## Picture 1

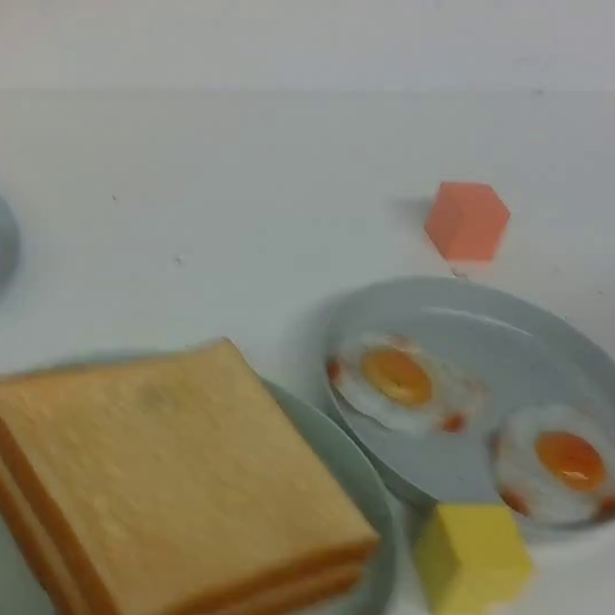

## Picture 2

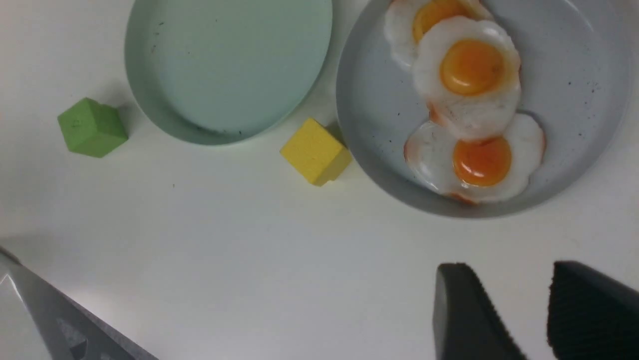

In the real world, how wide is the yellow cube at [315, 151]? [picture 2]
Around 1.8 in, I'd say.
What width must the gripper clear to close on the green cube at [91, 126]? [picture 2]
My estimate is 2.0 in.
